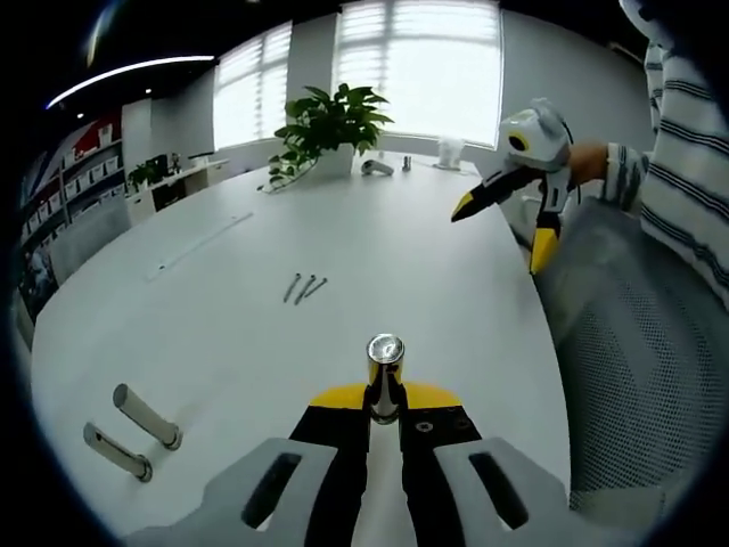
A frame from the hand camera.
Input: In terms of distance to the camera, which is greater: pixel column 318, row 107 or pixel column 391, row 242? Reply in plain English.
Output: Pixel column 318, row 107 is the farther one.
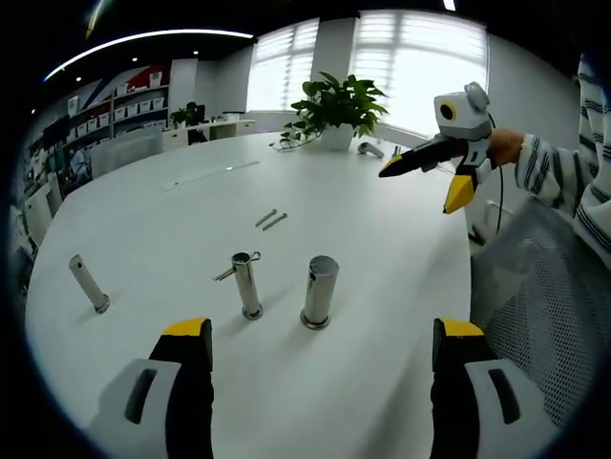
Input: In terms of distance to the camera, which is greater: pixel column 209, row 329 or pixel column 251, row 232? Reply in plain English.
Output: Pixel column 251, row 232 is the farther one.
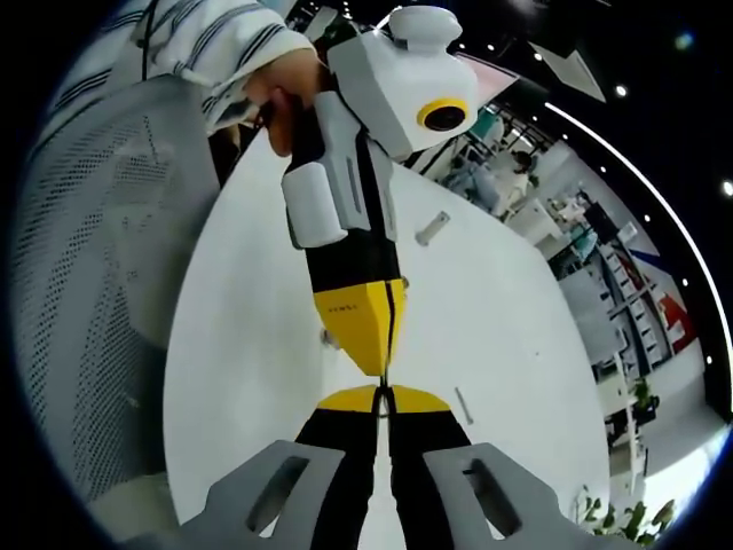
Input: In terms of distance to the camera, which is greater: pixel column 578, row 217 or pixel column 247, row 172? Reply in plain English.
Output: Pixel column 578, row 217 is the farther one.
